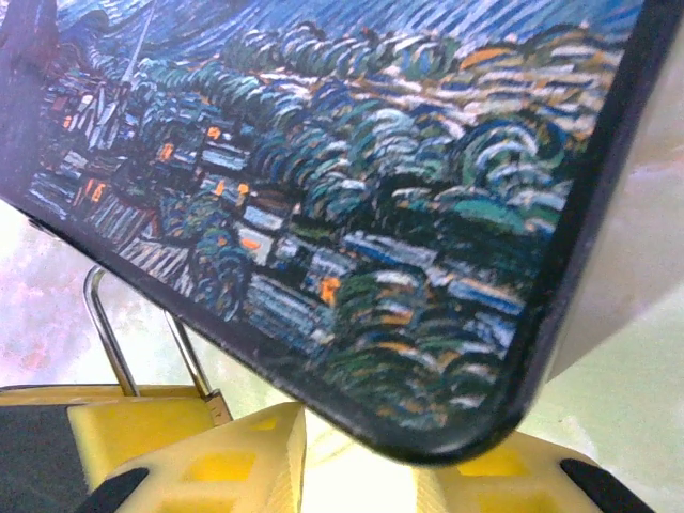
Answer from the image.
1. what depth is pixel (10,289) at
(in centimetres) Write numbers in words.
Twenty-nine centimetres.
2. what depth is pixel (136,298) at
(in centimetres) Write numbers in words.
Twenty-two centimetres.
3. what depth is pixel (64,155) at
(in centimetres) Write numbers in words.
Ten centimetres.
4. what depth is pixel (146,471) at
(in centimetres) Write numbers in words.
Six centimetres.
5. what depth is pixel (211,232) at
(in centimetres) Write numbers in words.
Seven centimetres.
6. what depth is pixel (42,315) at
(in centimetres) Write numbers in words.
Twenty-six centimetres.
